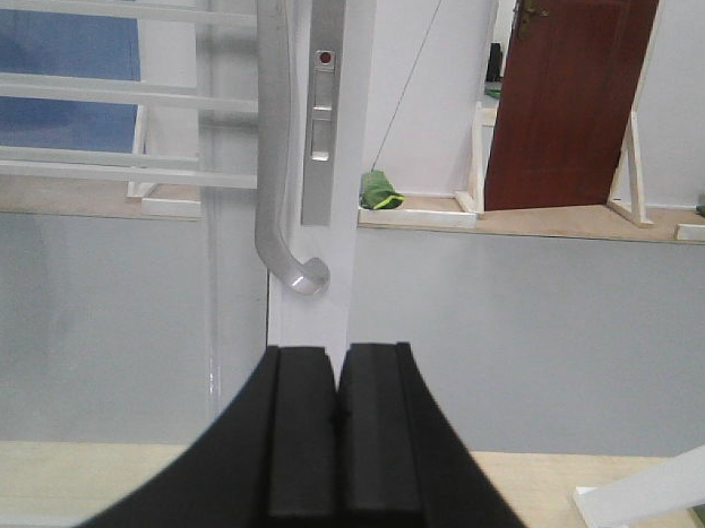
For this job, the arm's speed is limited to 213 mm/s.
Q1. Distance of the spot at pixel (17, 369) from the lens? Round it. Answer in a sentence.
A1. The distance between the lens and the spot at pixel (17, 369) is 23 inches.

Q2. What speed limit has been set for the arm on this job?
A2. The arm's speed limit is 213 mm/s.

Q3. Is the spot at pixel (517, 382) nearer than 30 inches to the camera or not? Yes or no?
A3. no

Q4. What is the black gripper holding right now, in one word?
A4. Nothing

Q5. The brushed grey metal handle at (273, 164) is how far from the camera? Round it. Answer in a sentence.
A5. The z-distance from the camera to the brushed grey metal handle at (273, 164) is 17 inches.

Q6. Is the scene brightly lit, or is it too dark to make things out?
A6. The scene is brightly lit and easy to make out.

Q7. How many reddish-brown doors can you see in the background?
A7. There is one reddish-brown door in the background.

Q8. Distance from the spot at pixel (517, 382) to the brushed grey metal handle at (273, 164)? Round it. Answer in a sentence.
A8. The brushed grey metal handle at (273, 164) and the spot at pixel (517, 382) are 57 inches apart.

